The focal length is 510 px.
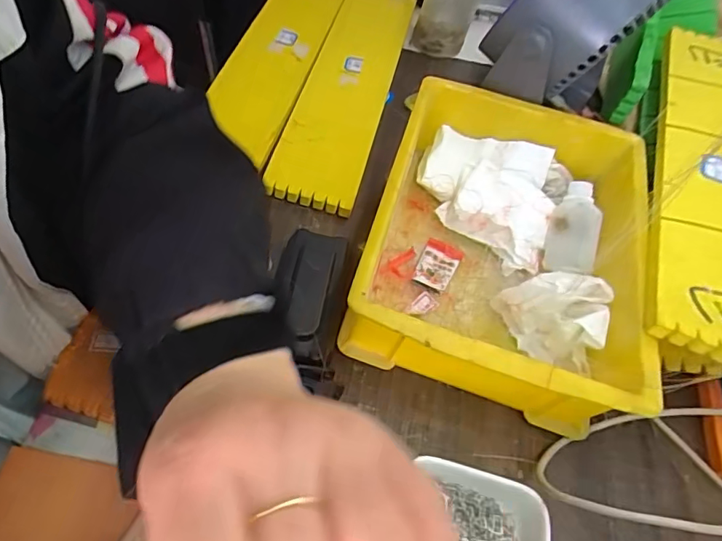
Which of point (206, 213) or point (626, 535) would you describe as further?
point (626, 535)

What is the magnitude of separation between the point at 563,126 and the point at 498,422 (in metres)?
0.247

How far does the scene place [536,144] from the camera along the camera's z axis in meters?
0.454

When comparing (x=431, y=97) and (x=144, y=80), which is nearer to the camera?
(x=144, y=80)

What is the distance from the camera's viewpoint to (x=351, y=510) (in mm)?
125

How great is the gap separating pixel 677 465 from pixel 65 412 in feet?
1.277

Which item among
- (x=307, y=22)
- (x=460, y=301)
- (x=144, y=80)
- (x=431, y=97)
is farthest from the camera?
(x=307, y=22)

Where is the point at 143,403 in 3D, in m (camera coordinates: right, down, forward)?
(-0.099, 0.060, 0.219)

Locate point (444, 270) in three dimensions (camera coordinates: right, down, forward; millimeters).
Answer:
(62, -1, 409)

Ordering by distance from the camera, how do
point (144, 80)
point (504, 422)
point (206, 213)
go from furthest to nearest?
point (504, 422) → point (144, 80) → point (206, 213)

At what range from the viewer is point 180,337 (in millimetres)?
205

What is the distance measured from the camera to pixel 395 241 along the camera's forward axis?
0.406 meters

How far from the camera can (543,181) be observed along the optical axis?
1.480ft

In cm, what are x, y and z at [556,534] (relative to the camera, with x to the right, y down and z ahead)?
(11.2, 15.6, 32.7)

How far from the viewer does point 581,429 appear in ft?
1.167

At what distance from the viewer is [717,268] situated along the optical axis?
1.167 ft

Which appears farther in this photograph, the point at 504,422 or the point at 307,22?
the point at 307,22

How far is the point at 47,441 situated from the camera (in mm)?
287

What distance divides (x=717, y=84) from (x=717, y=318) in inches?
10.17

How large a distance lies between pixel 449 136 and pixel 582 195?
117mm

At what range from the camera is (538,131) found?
0.454 metres

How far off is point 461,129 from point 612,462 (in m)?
0.281
